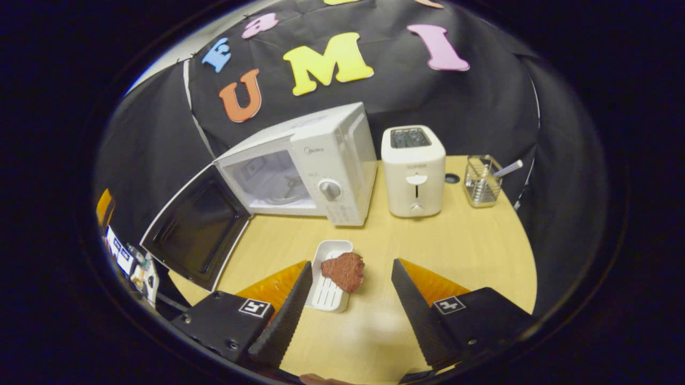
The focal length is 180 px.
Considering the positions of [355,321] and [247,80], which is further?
[247,80]

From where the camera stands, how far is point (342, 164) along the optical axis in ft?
0.906

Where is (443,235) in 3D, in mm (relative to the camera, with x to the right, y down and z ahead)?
(212, 93, 312)

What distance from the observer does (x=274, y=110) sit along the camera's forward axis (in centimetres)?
66.1

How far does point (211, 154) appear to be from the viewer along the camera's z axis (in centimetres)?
74.8

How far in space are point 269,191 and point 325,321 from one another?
1.581 ft

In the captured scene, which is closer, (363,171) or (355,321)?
(355,321)

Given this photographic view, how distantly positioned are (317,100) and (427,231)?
0.673m

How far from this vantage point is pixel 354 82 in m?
0.523

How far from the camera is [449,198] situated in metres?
0.397

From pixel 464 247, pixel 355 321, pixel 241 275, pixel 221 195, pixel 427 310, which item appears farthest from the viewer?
pixel 221 195

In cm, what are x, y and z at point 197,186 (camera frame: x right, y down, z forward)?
(-40.6, -3.0, 34.6)

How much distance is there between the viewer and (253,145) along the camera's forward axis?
1.076 ft

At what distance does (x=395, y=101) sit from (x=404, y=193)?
45.1 cm

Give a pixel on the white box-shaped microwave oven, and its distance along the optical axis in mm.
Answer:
(316, 171), 298 mm

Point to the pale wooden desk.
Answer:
(460, 251)

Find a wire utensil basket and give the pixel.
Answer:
(481, 181)

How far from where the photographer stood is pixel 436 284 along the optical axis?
87 millimetres

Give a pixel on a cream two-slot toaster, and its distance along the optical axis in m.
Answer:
(413,171), 0.300 m

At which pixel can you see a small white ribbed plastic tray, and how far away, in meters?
(328, 285), 0.277 meters

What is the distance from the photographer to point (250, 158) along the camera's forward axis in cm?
35.9

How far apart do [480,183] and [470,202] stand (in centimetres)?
6.7
